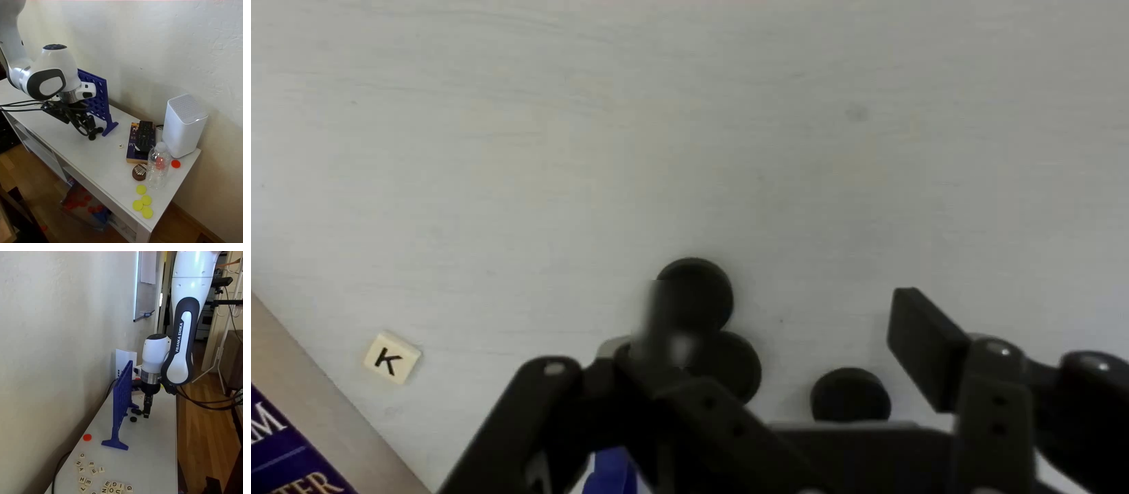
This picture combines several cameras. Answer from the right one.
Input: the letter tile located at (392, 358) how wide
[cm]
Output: ~2.0 centimetres
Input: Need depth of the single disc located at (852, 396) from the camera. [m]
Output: ~0.198 metres
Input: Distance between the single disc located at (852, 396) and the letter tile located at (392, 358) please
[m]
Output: ~0.192 metres
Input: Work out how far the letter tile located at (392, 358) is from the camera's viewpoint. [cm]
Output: ~21.5 centimetres
